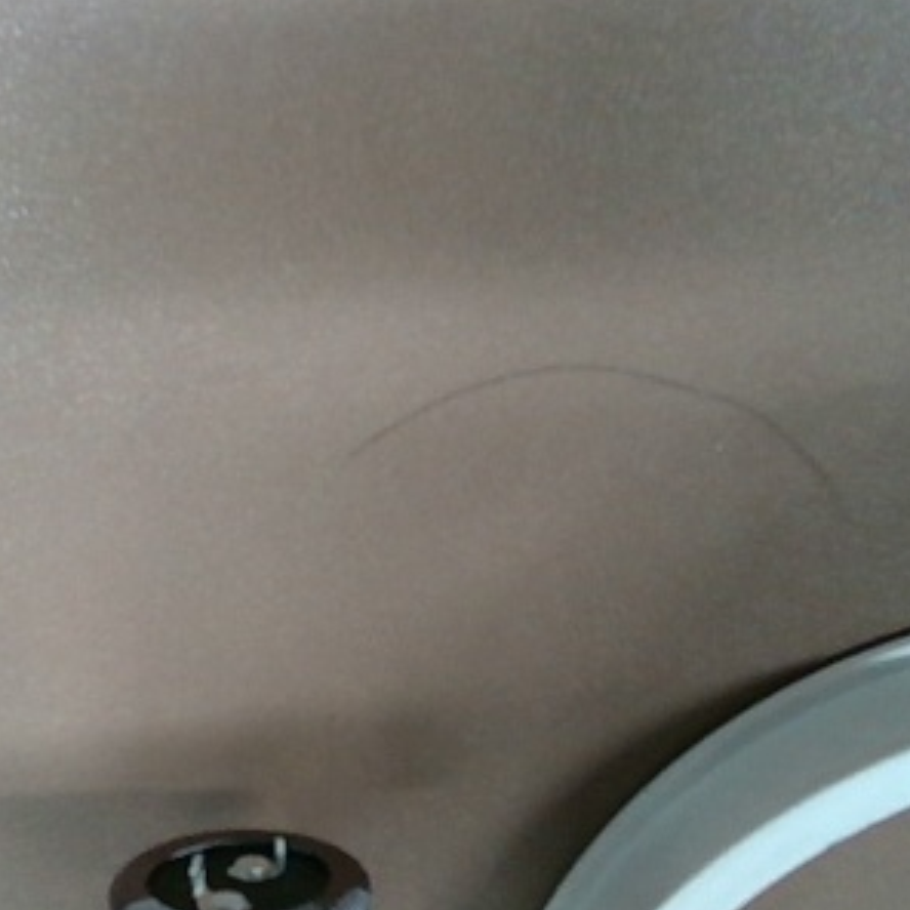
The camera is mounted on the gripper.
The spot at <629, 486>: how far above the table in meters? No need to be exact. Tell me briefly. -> Its height is 0.00 m.
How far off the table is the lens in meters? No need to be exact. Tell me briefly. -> It's 0.15 m up.
